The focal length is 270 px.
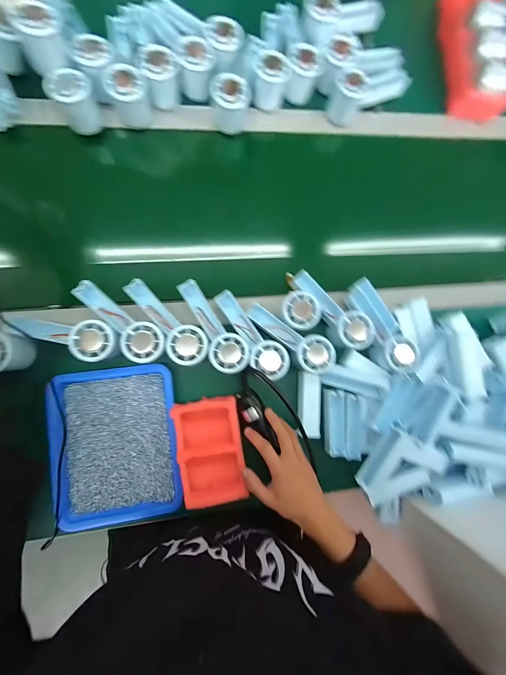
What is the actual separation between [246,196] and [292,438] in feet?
2.460

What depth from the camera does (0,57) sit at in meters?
0.414

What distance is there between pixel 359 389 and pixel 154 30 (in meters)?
0.688

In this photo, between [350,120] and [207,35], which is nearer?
[207,35]

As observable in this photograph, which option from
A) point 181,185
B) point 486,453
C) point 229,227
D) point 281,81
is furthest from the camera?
point 229,227

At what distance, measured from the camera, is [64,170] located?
1.878ft

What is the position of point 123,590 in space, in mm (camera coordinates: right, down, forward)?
(-115, 226, 238)

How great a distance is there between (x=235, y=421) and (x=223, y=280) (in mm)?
579

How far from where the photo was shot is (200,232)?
0.859 meters

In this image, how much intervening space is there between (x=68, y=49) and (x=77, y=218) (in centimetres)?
30.6

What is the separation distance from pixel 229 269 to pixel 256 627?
0.798 meters

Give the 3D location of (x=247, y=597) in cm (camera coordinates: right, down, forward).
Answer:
(-0.6, 30.4, 31.1)

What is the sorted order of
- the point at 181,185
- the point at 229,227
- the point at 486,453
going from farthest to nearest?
the point at 229,227 > the point at 181,185 > the point at 486,453

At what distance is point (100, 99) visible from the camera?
41.5cm

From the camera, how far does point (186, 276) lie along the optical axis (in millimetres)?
819

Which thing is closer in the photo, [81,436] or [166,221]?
[81,436]

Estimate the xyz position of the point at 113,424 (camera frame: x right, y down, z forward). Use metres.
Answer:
(-0.213, 0.132, 0.405)

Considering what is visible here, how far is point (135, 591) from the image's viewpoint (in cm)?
24.2

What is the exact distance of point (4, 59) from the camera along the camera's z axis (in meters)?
0.418

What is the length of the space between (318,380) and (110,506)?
1.184ft

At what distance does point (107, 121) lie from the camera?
444 millimetres

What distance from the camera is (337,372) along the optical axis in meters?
0.407

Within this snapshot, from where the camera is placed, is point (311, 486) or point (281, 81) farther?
point (281, 81)
